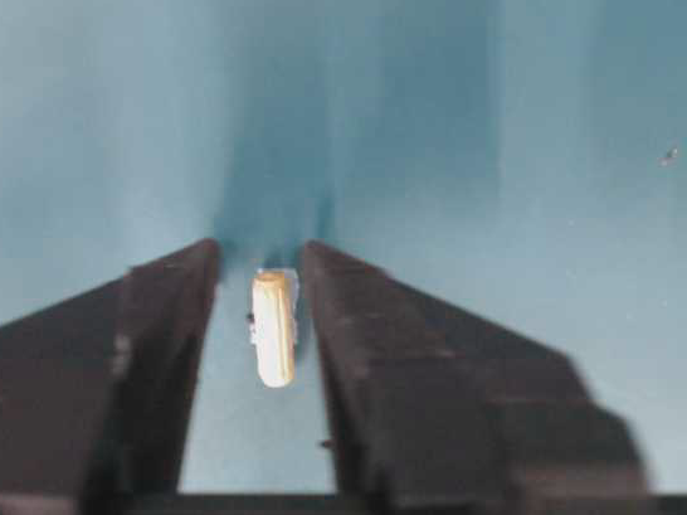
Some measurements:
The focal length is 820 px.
Operator: How far are the teal table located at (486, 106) and the rod located at (273, 326) from each other?
Robot: approximately 5.3 cm
Operator: What's the biggest dimension of the rod?
Robot: approximately 2.2 cm
Operator: How far away from the viewer does the teal table sit?
Robot: approximately 14.2 cm
